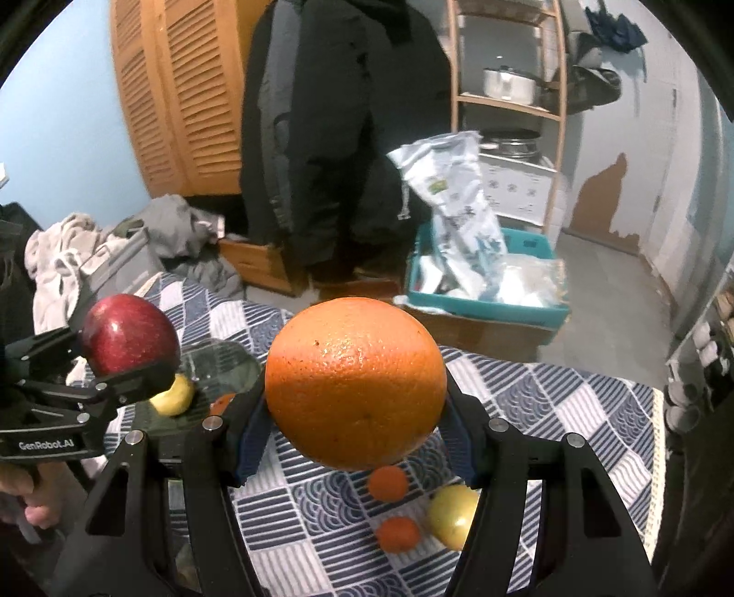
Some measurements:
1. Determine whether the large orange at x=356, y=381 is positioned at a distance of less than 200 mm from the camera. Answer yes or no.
yes
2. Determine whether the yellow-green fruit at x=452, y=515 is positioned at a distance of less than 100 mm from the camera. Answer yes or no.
no
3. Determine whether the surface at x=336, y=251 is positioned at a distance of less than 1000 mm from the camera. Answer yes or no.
yes
